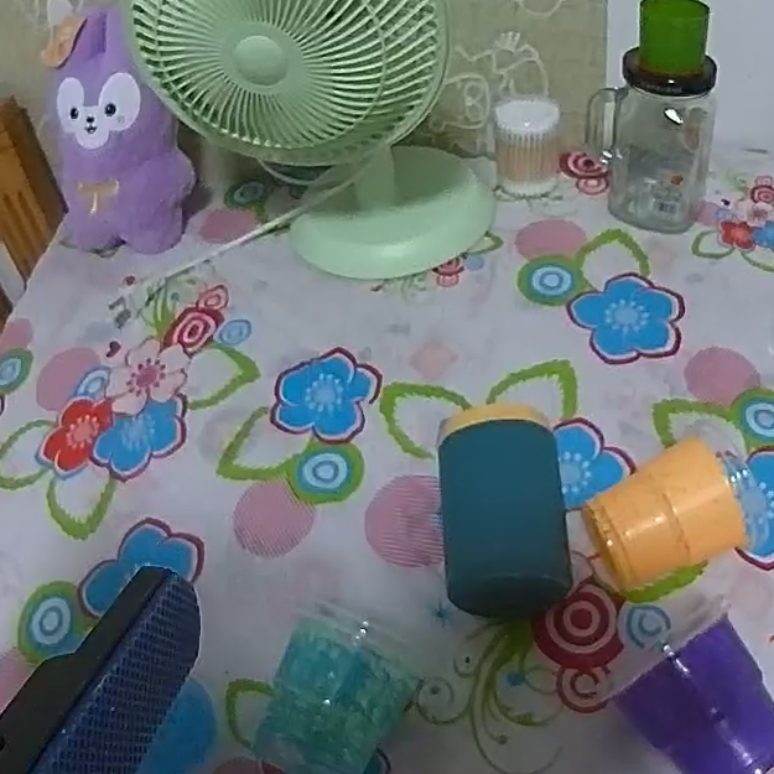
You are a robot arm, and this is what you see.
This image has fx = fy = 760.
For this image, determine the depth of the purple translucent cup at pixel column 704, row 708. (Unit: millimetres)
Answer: I'd say 297 millimeters.
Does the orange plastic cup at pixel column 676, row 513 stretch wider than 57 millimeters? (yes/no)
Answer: yes
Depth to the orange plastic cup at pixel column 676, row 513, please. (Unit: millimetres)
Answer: Its depth is about 369 millimeters.
